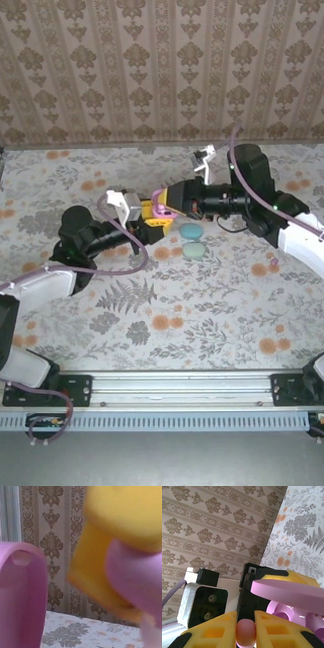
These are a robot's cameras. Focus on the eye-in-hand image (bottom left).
What depth would a depth sensor at the camera report for the spot at x=53, y=610 in mm?
855 mm
What distance separates the spot at x=76, y=517 from the camera in mm?
761 mm
How far away from the viewer does the spot at x=11, y=573 sit in mm?
82 mm
Depth order question: does the spot at x=6, y=500 come after the spot at x=28, y=590 going away from the camera?
yes
The spot at x=23, y=568 further away than the spot at x=59, y=495?
no
Between the spot at x=76, y=517 and the spot at x=59, y=495, what's the distance in mm?
68 mm
I'm wondering how far the spot at x=28, y=590 is from the spot at x=6, y=500. Answer in mm.
745 mm
From the spot at x=11, y=573, how far is the spot at x=53, y=610 in mm?
785 mm
